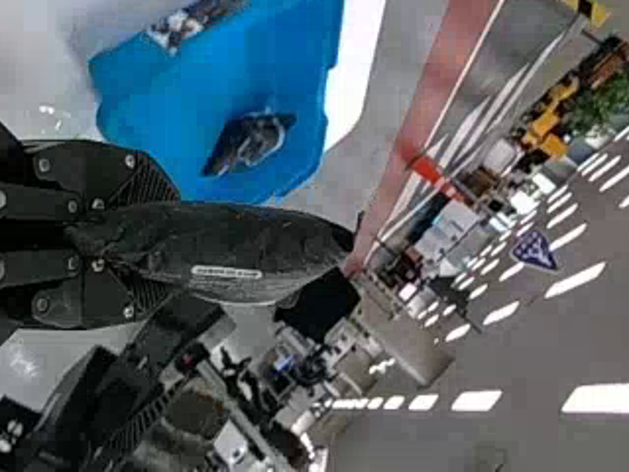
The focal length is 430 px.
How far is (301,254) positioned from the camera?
0.454 feet

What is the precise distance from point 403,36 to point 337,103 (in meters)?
2.186

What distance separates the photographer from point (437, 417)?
5421 mm

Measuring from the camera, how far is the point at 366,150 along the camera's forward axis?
3653 millimetres

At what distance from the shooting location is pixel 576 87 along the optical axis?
8.459 meters

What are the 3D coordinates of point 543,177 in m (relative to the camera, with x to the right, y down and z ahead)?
(4.998, -1.268, 9.229)

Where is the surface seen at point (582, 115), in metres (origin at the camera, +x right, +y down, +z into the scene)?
(5.645, -2.549, 8.862)

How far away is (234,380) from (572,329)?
12.132 feet

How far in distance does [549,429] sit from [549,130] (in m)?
7.146

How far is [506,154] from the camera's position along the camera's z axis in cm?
882.1

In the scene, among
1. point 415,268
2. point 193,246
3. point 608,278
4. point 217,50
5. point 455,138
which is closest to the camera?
point 193,246

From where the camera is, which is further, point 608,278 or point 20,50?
point 608,278

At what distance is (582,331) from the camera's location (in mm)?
4265

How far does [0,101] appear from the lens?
0.304m

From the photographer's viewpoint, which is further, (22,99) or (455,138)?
(455,138)

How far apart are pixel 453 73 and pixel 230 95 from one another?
12.133ft

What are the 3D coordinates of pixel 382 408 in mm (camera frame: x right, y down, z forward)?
(1177, 2995, 7382)

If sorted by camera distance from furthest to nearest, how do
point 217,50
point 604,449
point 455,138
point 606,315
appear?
point 455,138 > point 606,315 > point 604,449 > point 217,50

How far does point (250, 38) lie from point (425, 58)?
9.663 ft

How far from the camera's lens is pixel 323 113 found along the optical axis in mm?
522

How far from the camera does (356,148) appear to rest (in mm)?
3459

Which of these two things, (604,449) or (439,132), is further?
(439,132)

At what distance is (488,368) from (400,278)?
362.9 centimetres
